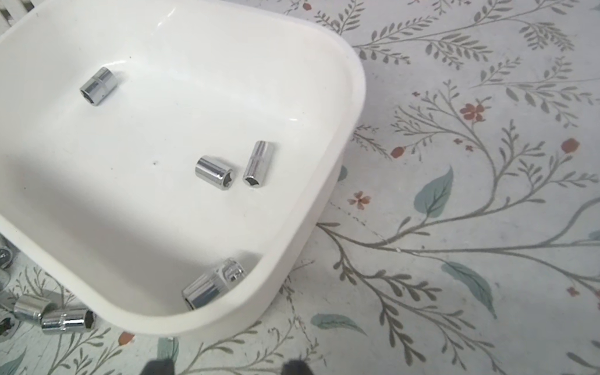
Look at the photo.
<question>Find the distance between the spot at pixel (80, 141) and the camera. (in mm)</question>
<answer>264</answer>
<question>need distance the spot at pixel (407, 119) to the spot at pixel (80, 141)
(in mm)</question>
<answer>227</answer>
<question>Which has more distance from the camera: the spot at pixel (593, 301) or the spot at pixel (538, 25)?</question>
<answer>spot at pixel (538, 25)</answer>
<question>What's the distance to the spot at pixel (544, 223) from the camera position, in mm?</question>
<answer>220</answer>
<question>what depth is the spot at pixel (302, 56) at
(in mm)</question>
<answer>221</answer>
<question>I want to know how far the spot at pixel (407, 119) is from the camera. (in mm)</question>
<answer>257</answer>
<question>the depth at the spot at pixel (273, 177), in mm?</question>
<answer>238</answer>
